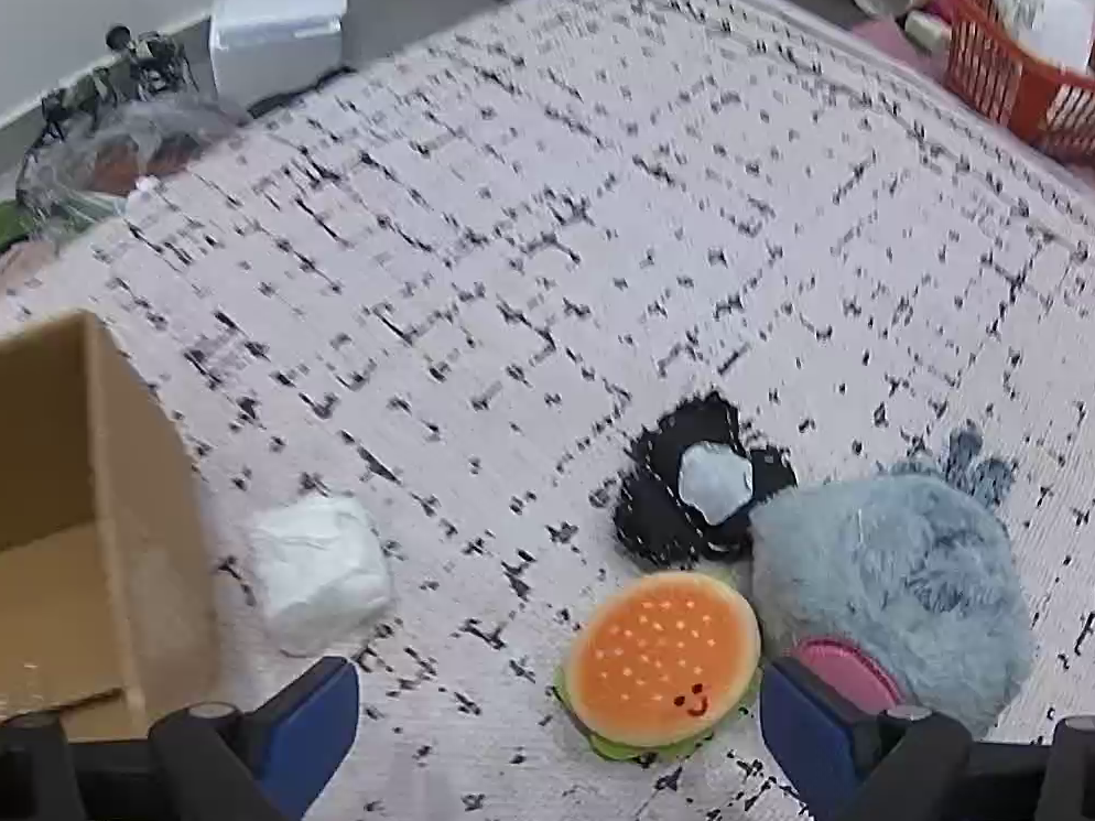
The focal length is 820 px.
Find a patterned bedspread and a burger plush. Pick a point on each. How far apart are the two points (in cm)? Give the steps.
Patterned bedspread: at (572, 237), depth: about 34.2 cm
Burger plush: at (662, 667), depth: about 22.1 cm
Offset across the image: about 15.6 cm
Depth offset = 34.2 - 22.1 = 12.1 cm
Total distance = sqrt(offset across the image^2 + depth offset^2) = sqrt(15.6^2 + 12.1^2) = 19.7 cm
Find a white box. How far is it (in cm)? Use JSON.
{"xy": [280, 22], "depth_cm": 97.6}
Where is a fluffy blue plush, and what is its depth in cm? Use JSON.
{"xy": [902, 584], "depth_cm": 20.7}
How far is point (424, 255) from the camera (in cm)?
33.3
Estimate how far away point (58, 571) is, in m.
0.247
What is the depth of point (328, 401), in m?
0.293
